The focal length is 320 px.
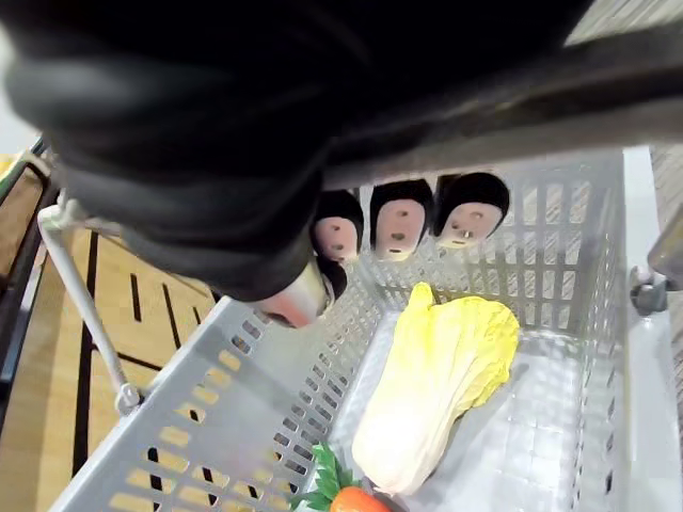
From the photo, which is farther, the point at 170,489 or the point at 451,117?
the point at 170,489

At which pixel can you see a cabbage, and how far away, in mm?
(437, 385), 276 mm

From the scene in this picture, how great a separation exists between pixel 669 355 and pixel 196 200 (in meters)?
0.157

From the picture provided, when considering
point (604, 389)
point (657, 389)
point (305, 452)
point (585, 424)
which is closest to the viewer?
point (657, 389)

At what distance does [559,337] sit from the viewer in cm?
28.8

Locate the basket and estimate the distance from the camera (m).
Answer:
[192, 437], 0.214 m

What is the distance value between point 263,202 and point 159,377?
7.75 inches

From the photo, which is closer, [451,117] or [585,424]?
[451,117]

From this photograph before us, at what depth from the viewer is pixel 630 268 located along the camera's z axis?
140 millimetres

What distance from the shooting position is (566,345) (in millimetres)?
284

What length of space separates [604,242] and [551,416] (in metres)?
0.148

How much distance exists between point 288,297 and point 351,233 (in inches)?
1.02

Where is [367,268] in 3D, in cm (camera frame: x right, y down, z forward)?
(3.9, 0.1, 36.5)

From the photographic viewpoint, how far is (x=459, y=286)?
1.094 feet

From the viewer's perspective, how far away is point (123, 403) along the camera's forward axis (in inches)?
7.66

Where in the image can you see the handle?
(597, 97)

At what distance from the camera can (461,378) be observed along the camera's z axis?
0.894ft

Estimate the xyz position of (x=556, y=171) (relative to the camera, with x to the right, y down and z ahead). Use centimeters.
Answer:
(14.4, -6.2, 20.8)

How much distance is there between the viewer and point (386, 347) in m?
0.369

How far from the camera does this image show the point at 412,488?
0.266 meters
